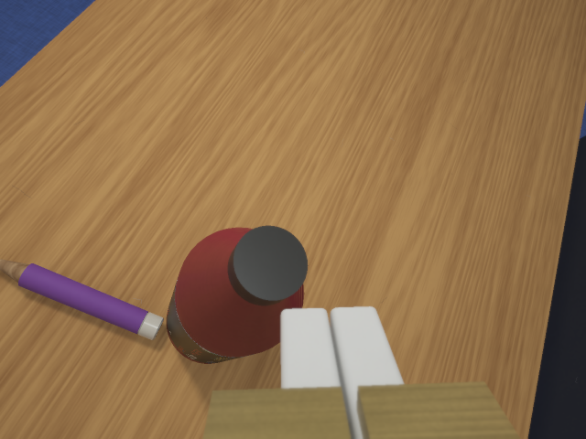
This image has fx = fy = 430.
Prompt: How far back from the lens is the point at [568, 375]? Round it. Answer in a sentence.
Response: Its depth is about 63 cm.

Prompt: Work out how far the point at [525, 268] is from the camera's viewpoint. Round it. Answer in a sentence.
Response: The camera is 44 cm from the point at [525, 268].

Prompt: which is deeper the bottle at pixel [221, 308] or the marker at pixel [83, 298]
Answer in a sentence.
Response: The marker is further away.

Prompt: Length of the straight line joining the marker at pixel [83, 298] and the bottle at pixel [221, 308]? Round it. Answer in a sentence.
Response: I'd say 15 cm.

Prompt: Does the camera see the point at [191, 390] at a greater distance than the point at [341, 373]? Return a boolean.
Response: True

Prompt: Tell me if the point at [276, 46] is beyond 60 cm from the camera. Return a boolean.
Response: False

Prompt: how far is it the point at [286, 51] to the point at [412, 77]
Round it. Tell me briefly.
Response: Looks like 15 cm.

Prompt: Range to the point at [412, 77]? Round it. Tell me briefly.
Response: Estimated at 48 cm.

